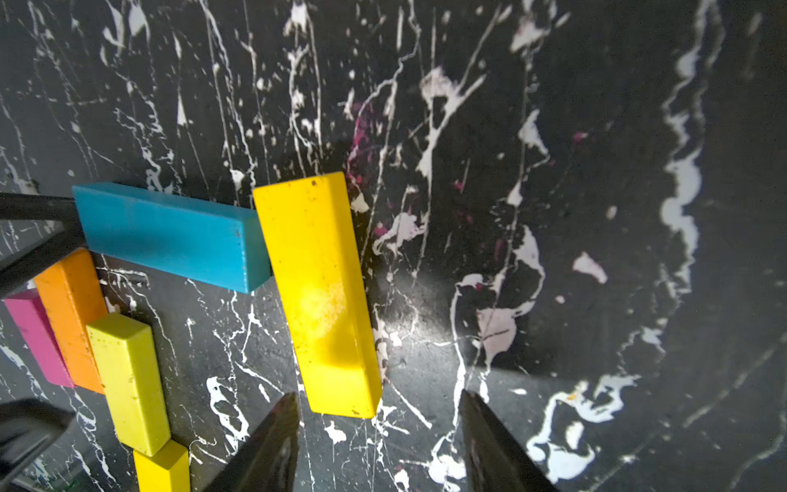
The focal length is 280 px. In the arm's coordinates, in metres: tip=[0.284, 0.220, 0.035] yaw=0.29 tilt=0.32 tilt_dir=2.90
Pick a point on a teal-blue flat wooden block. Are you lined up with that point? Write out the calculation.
Teal-blue flat wooden block: pixel (171, 234)
Spot straight below the gripper: (399, 360)
Offset right in the image ~ -0.092 m
Offset up in the image ~ 0.048 m
Image right, in the arm's axes = (cos(yaw), sin(yaw)) = (cos(0.29), sin(0.29)) = (0.958, 0.286)
Image up, in the arm's axes = (-sin(yaw), cos(yaw)) = (-0.286, 0.958)
Move = offset right * image right + offset up * image up = -0.092 * (0.958, 0.286) + 0.048 * (-0.286, 0.958) = (-0.102, 0.020) m
New position = tip + move = (0.284, 0.220) + (-0.102, 0.020) = (0.182, 0.240) m
Distance to move = sqrt((-0.102)**2 + 0.020**2) = 0.104 m
Lined up (within 0.02 m)? 0.104 >= 0.02, so no
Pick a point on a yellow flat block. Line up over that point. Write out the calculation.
Yellow flat block: pixel (319, 294)
Spot straight below the gripper: (399, 360)
Offset right in the image ~ -0.027 m
Offset up in the image ~ 0.033 m
Image right, in the arm's axes = (cos(yaw), sin(yaw)) = (cos(0.29), sin(0.29)) = (0.958, 0.286)
Image up, in the arm's axes = (-sin(yaw), cos(yaw)) = (-0.286, 0.958)
Move = offset right * image right + offset up * image up = -0.027 * (0.958, 0.286) + 0.033 * (-0.286, 0.958) = (-0.035, 0.024) m
New position = tip + move = (0.284, 0.220) + (-0.035, 0.024) = (0.249, 0.244) m
Distance to move = sqrt((-0.035)**2 + 0.024**2) = 0.042 m
Lined up before the move (within 0.02 m)? 0.042 >= 0.02, so no
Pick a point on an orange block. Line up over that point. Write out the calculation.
Orange block: pixel (70, 319)
Spot straight below the gripper: (399, 360)
Offset right in the image ~ -0.186 m
Offset up in the image ~ -0.006 m, ignoring height (the point only appears above the landing spot because of the viewpoint)
Image right, in the arm's axes = (cos(yaw), sin(yaw)) = (cos(0.29), sin(0.29)) = (0.958, 0.286)
Image up, in the arm's axes = (-sin(yaw), cos(yaw)) = (-0.286, 0.958)
Move = offset right * image right + offset up * image up = -0.186 * (0.958, 0.286) + (-0.006) * (-0.286, 0.958) = (-0.176, -0.059) m
New position = tip + move = (0.284, 0.220) + (-0.176, -0.059) = (0.108, 0.161) m
Distance to move = sqrt((-0.176)**2 + (-0.059)**2) = 0.186 m
Lined up before the move (within 0.02 m)? 0.186 >= 0.02, so no
